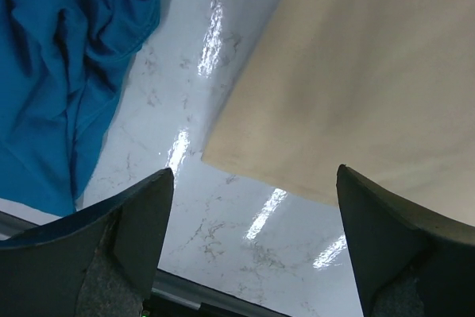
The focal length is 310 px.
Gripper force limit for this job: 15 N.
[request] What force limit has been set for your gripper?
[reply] My gripper force limit is set to 15 N.
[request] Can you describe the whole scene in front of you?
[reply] I'm looking down at a pale, shiny surface with bright streaks of reflected light on it. A crumpled blue cloth lies at the upper left, and a flat tan sheet that looks like fabric covers much of the right side. My two dark gripper fingers reach in from the bottom corners.
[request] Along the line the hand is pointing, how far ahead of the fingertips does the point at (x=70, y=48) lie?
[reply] 1.4 in
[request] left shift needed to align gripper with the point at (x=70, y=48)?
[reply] yes
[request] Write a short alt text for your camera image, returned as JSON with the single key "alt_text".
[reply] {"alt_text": "Two dark gripper fingers above a pale, shiny surface with a blue cloth and a tan cloth-like sheet on it."}
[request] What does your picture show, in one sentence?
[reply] It shows a rumpled blue cloth and a smooth tan piece of material lying on a glossy light surface, with dark gripper fingers in the foreground.
